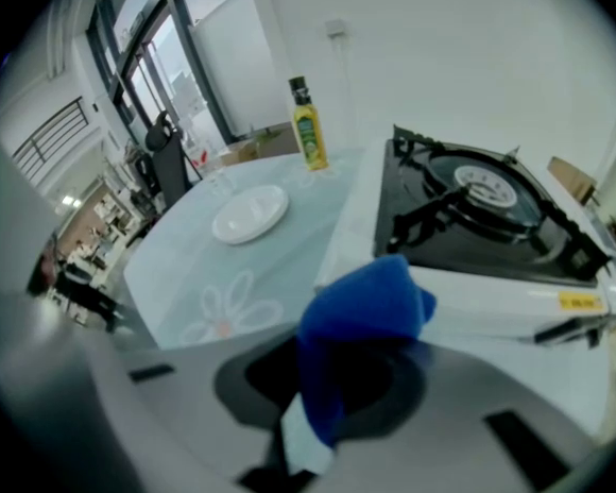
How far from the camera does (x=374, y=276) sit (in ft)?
0.25

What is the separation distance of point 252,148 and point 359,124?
33.57 inches

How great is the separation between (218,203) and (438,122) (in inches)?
41.68

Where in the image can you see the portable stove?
(488,209)

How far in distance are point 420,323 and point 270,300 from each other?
158 millimetres

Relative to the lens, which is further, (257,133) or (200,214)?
(257,133)

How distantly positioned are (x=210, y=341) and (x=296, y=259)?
15.4cm

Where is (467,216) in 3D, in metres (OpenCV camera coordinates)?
(0.116, -0.022, 0.083)

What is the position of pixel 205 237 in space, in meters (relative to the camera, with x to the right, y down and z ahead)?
(-0.221, -0.019, 0.316)

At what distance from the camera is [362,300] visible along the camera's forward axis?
7.4cm

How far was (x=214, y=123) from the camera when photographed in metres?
1.38

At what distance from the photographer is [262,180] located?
0.41 m

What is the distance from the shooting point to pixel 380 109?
628mm

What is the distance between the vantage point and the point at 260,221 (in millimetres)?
265

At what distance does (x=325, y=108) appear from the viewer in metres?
0.74

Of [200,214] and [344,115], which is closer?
[200,214]

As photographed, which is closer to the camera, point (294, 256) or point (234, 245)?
point (294, 256)

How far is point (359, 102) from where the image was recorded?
644 millimetres
